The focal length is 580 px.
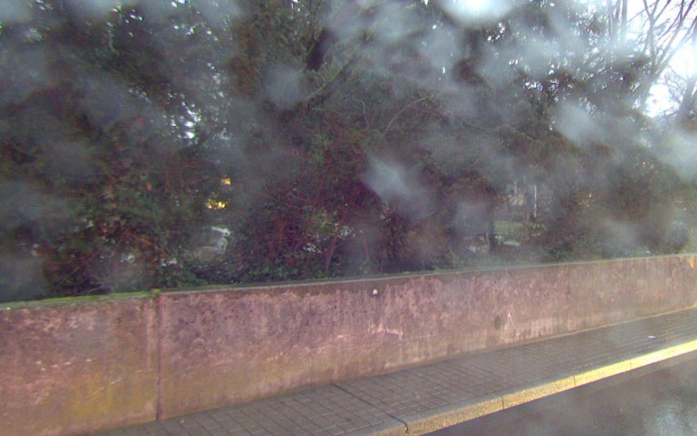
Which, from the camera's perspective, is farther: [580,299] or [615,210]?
[615,210]

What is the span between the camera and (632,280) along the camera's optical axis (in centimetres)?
732

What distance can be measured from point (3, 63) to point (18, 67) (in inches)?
27.2

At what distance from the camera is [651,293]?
301 inches

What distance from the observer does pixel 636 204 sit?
31.3 ft

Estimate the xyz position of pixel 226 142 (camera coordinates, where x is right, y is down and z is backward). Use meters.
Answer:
(-1.35, -0.82, -6.70)

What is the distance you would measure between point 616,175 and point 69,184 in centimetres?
789

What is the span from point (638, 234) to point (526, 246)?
231cm

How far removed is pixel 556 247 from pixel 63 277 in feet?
22.5

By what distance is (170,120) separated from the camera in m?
5.94

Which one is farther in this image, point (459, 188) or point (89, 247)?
point (459, 188)

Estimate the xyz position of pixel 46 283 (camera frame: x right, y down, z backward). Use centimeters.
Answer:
(-261, 56, -540)

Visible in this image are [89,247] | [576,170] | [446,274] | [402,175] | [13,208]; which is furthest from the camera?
[576,170]

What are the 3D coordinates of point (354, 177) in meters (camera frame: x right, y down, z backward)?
(0.09, -0.48, -7.11)

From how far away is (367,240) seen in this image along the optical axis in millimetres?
7103

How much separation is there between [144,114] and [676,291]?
741cm

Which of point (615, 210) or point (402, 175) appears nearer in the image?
point (402, 175)

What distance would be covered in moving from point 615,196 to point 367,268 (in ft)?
15.9

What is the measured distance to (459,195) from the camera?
701cm

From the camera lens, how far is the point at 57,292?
5.42m

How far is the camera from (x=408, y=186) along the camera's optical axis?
6.85 metres

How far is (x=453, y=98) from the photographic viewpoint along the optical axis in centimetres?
892

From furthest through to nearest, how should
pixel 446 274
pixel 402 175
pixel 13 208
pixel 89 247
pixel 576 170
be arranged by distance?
1. pixel 576 170
2. pixel 446 274
3. pixel 402 175
4. pixel 89 247
5. pixel 13 208
